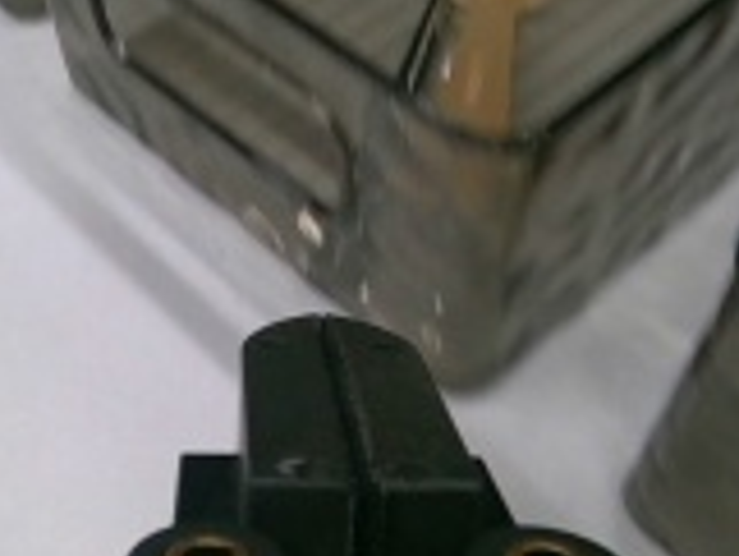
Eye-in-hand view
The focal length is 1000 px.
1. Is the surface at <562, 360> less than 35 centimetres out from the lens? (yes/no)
yes
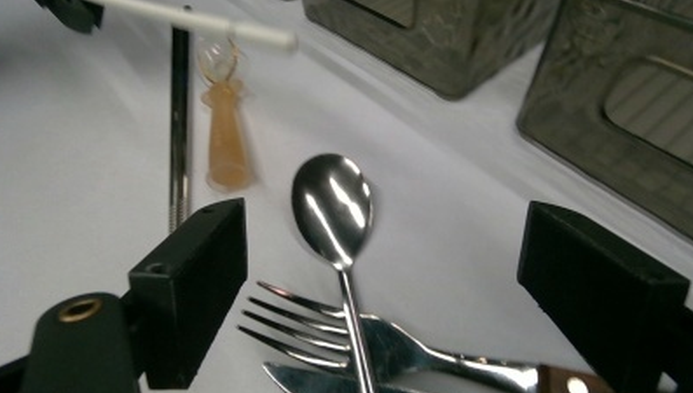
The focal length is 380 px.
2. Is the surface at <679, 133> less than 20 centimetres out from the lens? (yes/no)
yes
